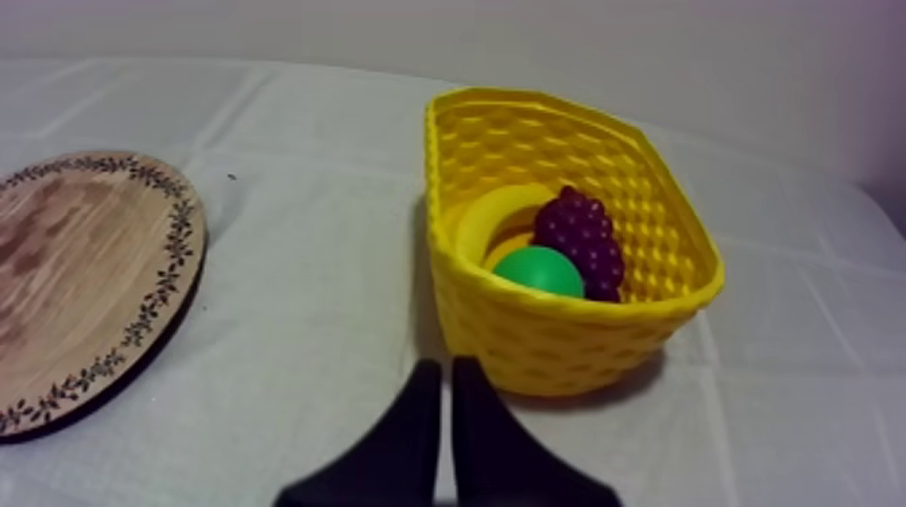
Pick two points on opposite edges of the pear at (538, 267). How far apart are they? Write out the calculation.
Actual size ≈ 5.3 cm
Edges: (502, 258), (582, 278)
Size in the image = √((582 - 502)² + (278 - 258)²) = 82 px
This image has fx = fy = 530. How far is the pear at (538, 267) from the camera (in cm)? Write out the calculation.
Depth = focal length · actual size / size in the image = 530 · 5.3 / 82 = 34.3 cm
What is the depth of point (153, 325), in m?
0.287
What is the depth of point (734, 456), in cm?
30.5
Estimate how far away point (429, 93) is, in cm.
58.9
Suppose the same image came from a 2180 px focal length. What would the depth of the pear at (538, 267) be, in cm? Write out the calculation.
Depth = focal length · actual size / size in the image = 2180 · 5.3 / 82 = 140.9 cm
